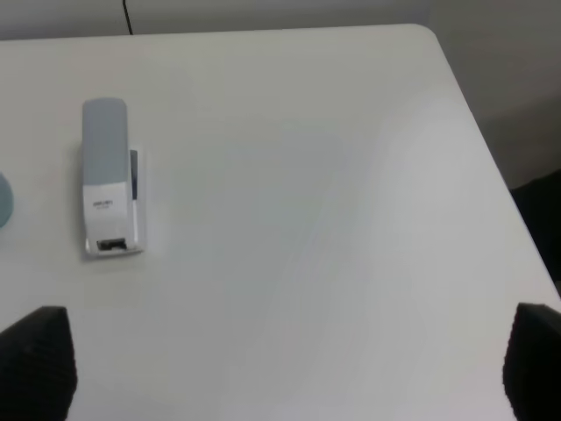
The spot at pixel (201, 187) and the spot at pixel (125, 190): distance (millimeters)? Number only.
96
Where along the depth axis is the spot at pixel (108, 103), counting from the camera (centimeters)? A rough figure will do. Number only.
47
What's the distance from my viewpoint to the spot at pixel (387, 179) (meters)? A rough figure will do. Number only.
0.53
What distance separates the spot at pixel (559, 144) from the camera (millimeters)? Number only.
1156
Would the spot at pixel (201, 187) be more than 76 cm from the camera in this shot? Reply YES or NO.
NO
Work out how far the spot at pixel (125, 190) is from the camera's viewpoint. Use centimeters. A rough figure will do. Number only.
44
